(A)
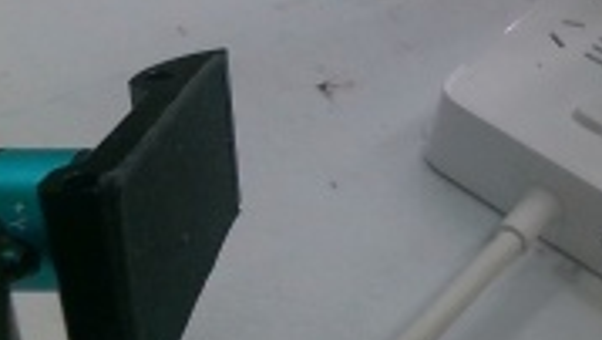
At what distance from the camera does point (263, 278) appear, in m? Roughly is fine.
0.20
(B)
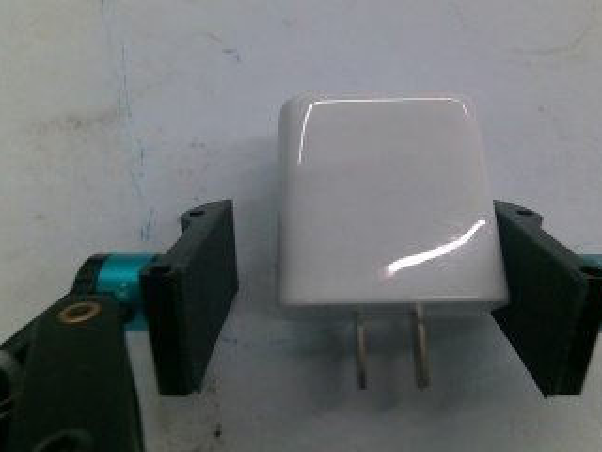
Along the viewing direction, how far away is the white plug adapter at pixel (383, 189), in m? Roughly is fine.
0.08
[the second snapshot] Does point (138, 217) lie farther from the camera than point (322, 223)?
yes
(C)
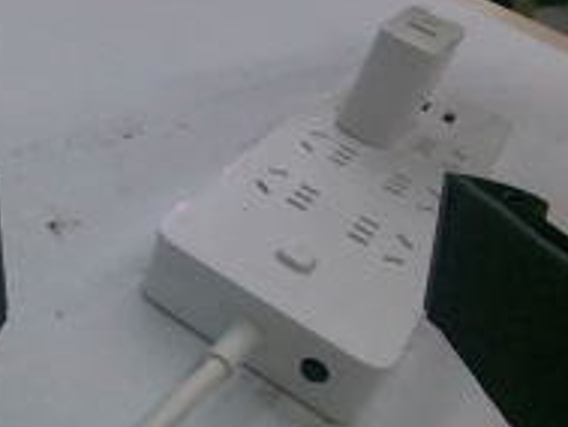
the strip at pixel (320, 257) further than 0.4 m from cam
no
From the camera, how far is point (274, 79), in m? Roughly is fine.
0.40
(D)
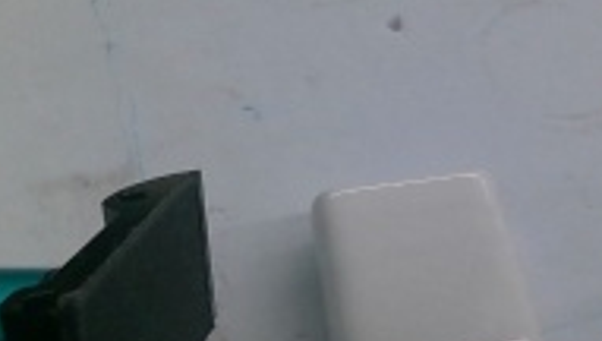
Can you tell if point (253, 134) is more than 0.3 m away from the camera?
no
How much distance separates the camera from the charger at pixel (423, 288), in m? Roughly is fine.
0.15
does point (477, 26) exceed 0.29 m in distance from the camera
no
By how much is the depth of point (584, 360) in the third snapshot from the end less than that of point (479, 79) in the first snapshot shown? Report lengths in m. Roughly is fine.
0.15
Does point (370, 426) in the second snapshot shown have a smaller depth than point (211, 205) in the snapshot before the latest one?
yes
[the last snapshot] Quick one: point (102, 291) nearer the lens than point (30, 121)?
yes
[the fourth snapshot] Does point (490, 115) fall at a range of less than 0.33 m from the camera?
yes
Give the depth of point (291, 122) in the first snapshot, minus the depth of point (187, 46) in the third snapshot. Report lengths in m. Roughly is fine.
-0.15
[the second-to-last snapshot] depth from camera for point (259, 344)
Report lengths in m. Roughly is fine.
0.21
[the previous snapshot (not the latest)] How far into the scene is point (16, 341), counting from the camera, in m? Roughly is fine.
0.20
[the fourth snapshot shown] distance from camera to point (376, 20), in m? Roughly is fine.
0.23
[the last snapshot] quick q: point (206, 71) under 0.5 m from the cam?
yes
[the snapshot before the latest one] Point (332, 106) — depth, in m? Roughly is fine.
0.32
